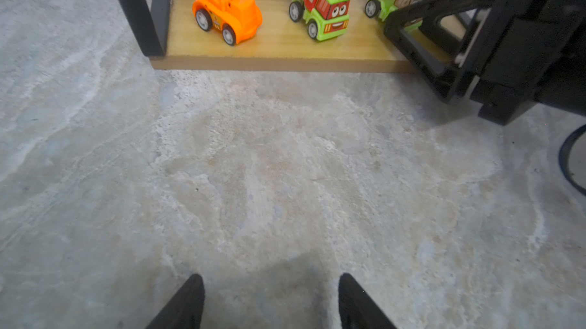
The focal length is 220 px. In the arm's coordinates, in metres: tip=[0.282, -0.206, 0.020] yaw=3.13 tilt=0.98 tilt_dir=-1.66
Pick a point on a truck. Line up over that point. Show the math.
Truck: pixel (320, 1)
Where the gripper would land: (266, 286)
Offset right in the image ≈ 0.033 m
Offset up in the image ≈ 0.166 m
Image right, in the arm's axes = (cos(yaw), sin(yaw)) = (cos(3.13), sin(3.13)) = (-1.000, 0.012)
Image up, in the arm's axes = (-sin(yaw), cos(yaw)) = (-0.012, -1.000)
Move = offset right × image right + offset up × image up = 0.033 × (-1.000, 0.012) + 0.166 × (-0.012, -1.000) = (-0.035, -0.166) m
New position = tip + move = (0.282, -0.206) + (-0.035, -0.166) = (0.247, -0.372) m
Distance to move = √((-0.035)² + (-0.166)²) = 0.170 m
Lined up already (within 0.02 m)? 0.170 ≥ 0.02, so no
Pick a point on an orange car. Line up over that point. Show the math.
Orange car: pixel (225, 9)
Where the gripper would land: (266, 286)
Offset right in the image ≈ -0.032 m
Offset up in the image ≈ 0.151 m
Image right, in the arm's axes = (cos(yaw), sin(yaw)) = (cos(3.13), sin(3.13)) = (-1.000, 0.012)
Image up, in the arm's axes = (-sin(yaw), cos(yaw)) = (-0.012, -1.000)
Move = offset right × image right + offset up × image up = -0.032 × (-1.000, 0.012) + 0.151 × (-0.012, -1.000) = (0.030, -0.151) m
New position = tip + move = (0.282, -0.206) + (0.030, -0.151) = (0.312, -0.357) m
Distance to move = √(0.030² + (-0.151)²) = 0.154 m
Lined up already (within 0.02 m)? 0.154 ≥ 0.02, so no
